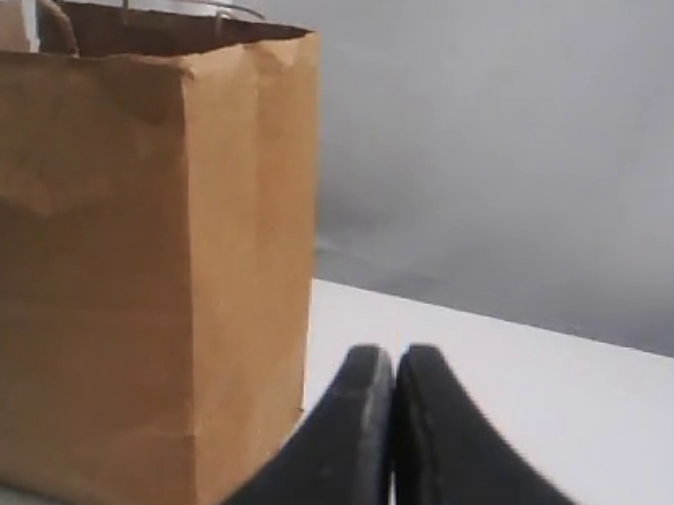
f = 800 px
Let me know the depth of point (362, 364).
approx. 11.1 cm
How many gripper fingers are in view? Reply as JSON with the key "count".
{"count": 2}
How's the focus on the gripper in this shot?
Blurry, out of focus
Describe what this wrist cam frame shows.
An open brown paper bag stands on a white surface at the left, with a grey background behind it and dark gripper fingers at the bottom.
